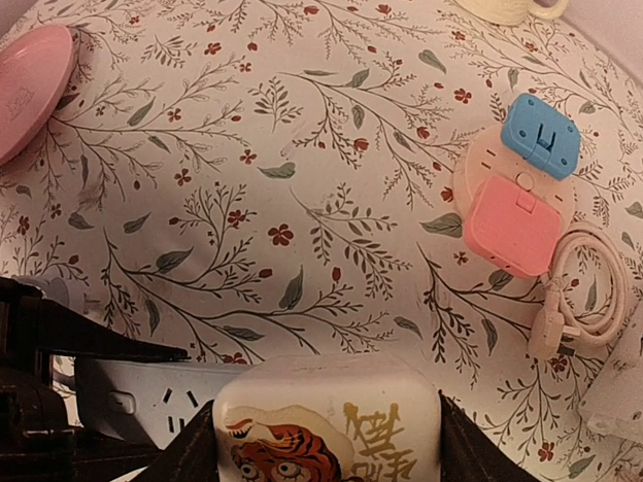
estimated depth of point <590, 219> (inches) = 10
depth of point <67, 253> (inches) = 10
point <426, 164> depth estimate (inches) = 10
